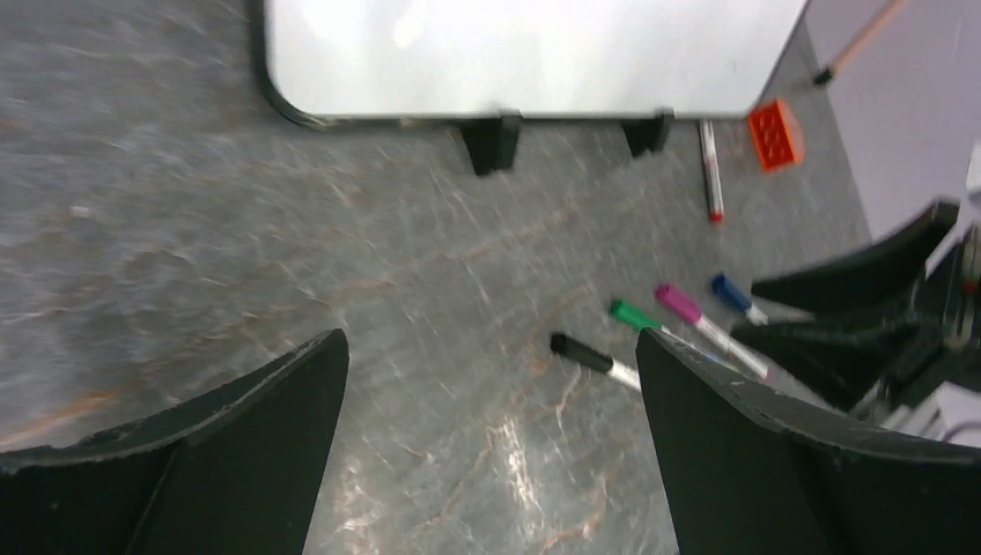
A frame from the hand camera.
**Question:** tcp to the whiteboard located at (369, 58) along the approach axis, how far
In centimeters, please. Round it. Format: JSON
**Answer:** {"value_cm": 12}

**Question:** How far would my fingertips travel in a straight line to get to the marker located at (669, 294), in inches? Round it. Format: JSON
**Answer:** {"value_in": 9}

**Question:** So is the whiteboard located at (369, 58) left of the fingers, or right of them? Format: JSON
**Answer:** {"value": "left"}

